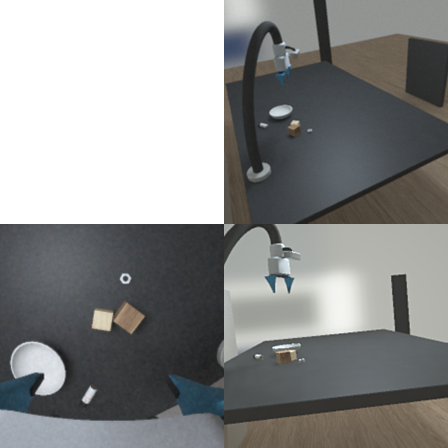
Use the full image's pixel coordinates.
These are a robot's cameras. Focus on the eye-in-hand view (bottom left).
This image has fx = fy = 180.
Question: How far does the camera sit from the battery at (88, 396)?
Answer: Approximately 0.413 m

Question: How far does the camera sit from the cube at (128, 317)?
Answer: Approximately 0.340 m

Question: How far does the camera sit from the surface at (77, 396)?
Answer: Approximately 0.433 m

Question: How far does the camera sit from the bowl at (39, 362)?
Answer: Approximately 0.404 m

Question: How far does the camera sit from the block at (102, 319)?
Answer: Approximately 0.347 m

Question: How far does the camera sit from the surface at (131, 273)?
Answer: Approximately 0.359 m

